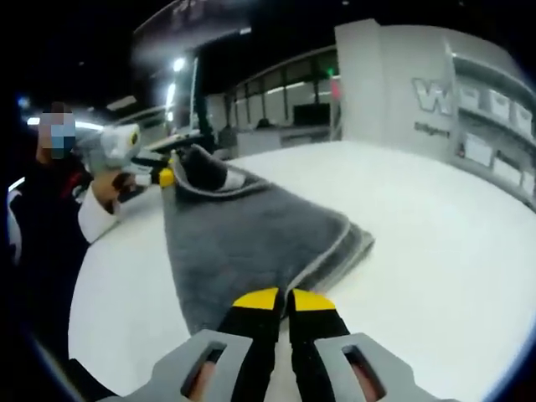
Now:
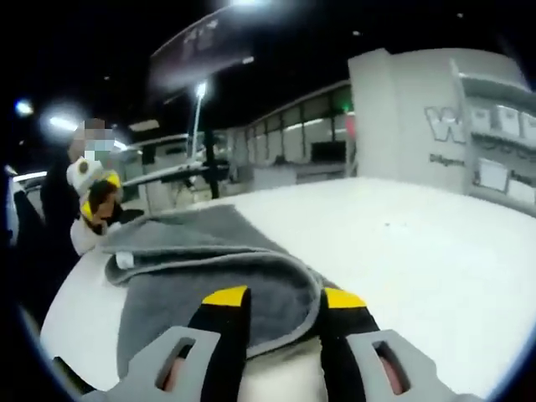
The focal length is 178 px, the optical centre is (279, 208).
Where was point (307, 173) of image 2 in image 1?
[291, 136]
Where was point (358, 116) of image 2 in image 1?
[343, 82]
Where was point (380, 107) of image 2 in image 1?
[366, 74]
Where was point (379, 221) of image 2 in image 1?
[373, 183]
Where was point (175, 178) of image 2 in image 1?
[171, 149]
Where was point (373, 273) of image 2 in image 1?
[377, 224]
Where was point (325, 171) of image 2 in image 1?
[308, 132]
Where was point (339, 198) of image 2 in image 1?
[333, 161]
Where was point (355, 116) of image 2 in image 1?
[340, 81]
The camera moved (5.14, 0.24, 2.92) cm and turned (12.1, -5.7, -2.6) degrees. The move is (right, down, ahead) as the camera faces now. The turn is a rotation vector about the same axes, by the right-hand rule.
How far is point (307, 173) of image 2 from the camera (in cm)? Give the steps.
In image 1: (291, 136)
Lens distortion: small
Corrected for the turn = (291, 136) rotated by (-12.1, 5.7, 2.6) degrees = (310, 177)
Shift in y = 177 - 173 = 4 px, too small to triangulate
Depth ≈ 223.3 cm
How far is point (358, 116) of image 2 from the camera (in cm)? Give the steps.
In image 1: (343, 82)
Lens distortion: too large to triangulate
Depth ≈ 223.4 cm
